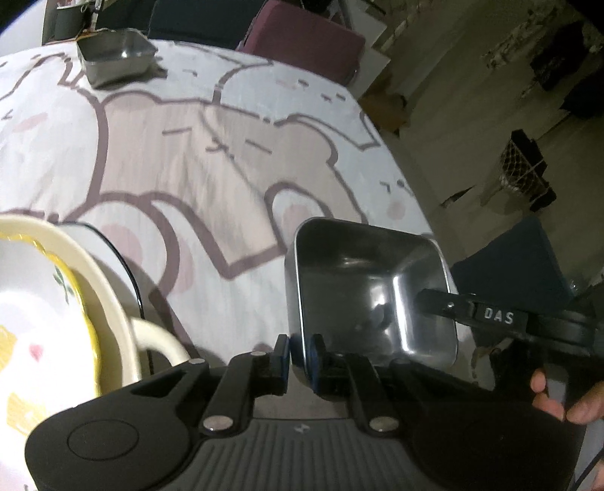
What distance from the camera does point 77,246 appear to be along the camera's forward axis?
11.3 centimetres

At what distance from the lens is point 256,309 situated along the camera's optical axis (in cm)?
22.0

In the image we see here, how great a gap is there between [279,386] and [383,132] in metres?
2.908

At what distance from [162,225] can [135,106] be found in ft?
0.607

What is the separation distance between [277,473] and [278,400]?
16.1 cm

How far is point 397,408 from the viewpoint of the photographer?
0.220 ft

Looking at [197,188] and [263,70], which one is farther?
[263,70]

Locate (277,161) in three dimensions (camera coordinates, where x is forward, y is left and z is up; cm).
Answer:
(31.0, 2.8, 13.3)

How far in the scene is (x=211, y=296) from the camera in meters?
0.207

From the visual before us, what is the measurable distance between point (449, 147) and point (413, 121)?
561 mm

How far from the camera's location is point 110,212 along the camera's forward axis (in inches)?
7.57

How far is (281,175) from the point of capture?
11.89 inches

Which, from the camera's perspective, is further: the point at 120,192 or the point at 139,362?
the point at 120,192

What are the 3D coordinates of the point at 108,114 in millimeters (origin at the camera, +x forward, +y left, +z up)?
(226, 220, 185)

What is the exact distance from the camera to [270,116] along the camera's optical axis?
350mm

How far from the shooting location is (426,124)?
2.332 m

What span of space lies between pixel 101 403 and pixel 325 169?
346 mm

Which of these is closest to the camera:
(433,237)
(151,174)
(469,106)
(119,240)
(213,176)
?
(119,240)

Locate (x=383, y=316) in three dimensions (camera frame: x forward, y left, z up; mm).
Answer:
(222, -67, -33)

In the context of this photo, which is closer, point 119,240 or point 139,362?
point 139,362

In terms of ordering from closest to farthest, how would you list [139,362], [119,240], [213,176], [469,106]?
[139,362], [119,240], [213,176], [469,106]

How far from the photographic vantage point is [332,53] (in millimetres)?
1465

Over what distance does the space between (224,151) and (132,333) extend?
0.761 ft
